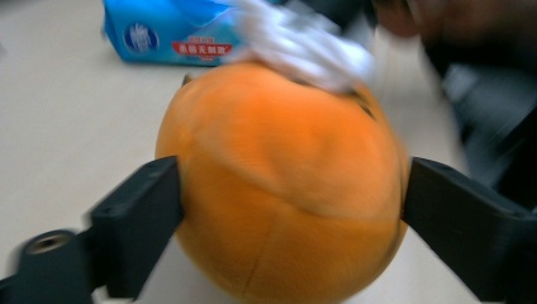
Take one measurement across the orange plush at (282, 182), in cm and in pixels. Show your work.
True span ≈ 7.4 cm
Endpoints: (182, 180), (406, 186)
Span in pixels = √((406 - 182)² + (186 - 180)²) = 224 px
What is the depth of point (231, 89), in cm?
9.3
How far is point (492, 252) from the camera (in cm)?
6.4
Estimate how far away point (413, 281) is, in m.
0.157
